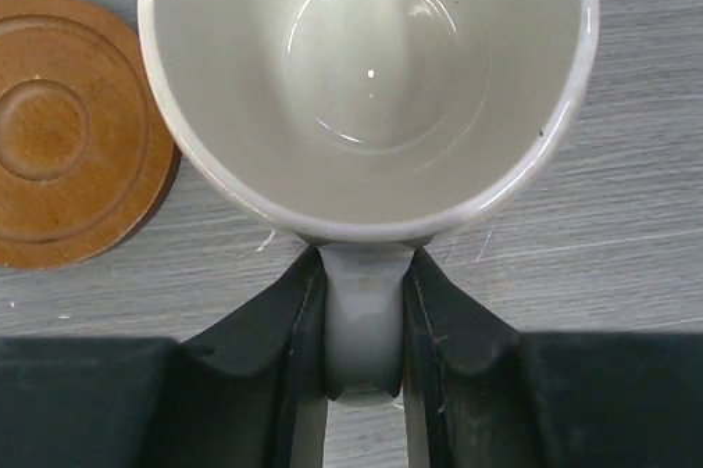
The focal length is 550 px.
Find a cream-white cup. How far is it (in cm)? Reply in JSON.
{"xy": [370, 18], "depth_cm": 16.1}
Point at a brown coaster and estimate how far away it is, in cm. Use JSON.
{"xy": [57, 157], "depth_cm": 21.7}
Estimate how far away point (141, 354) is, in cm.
3.9
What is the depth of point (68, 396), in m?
0.032
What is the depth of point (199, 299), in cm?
22.3
